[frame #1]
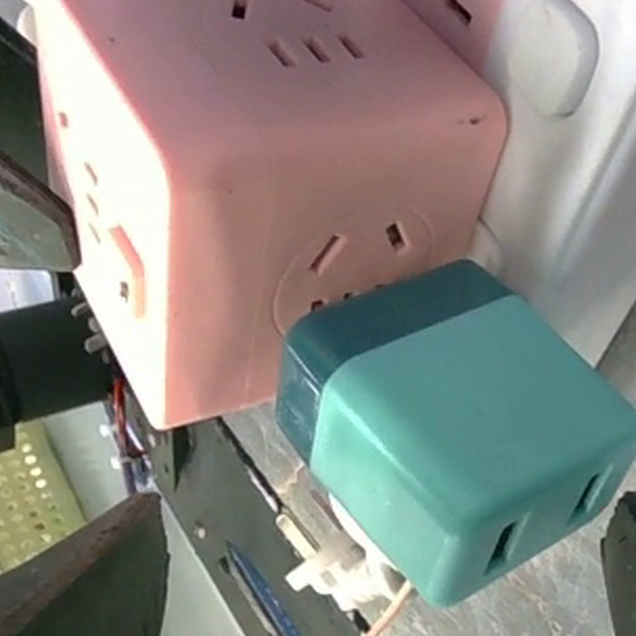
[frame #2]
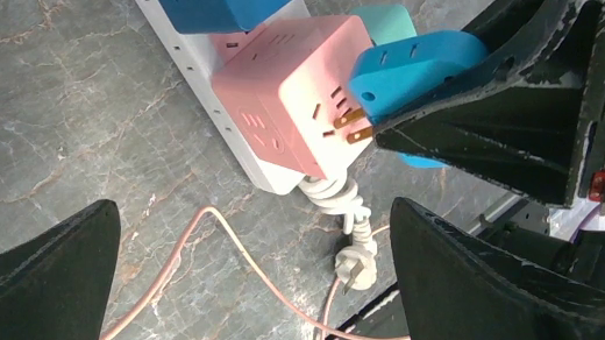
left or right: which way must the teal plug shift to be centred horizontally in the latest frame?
left
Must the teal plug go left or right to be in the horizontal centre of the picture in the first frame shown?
left
